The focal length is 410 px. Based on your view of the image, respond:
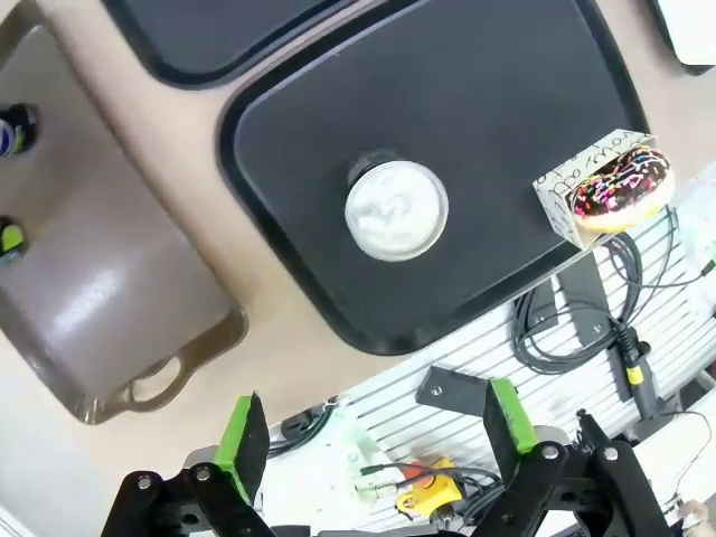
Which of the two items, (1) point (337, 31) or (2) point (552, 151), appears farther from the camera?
(2) point (552, 151)

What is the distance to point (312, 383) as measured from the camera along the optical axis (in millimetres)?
392

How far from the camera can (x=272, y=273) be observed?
0.344 meters

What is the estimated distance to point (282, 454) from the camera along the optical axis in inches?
23.77

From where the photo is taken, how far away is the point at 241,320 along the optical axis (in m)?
0.345

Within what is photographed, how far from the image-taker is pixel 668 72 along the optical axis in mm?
273

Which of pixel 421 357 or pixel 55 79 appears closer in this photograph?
pixel 55 79

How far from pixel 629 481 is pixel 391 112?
28.5cm

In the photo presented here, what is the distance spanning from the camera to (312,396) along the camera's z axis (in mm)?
398

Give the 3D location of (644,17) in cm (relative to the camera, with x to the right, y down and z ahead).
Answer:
(26.9, -24.0, 25.3)

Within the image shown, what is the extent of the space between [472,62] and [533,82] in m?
0.054

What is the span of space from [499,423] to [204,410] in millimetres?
374

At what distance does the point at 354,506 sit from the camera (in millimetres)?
549

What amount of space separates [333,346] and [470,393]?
0.299 m

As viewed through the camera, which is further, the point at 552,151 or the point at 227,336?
the point at 227,336

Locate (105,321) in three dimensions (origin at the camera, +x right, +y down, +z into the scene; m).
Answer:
(-0.255, 0.049, 0.356)

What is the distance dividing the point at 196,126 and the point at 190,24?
86 mm

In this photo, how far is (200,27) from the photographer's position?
0.852 ft

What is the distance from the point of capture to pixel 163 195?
1.028ft

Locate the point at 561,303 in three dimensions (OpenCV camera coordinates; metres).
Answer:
(0.291, 0.043, 0.530)

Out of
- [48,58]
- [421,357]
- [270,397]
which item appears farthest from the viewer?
[421,357]

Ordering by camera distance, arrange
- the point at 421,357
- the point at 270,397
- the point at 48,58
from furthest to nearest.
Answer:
the point at 421,357
the point at 270,397
the point at 48,58

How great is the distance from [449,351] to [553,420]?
0.270m
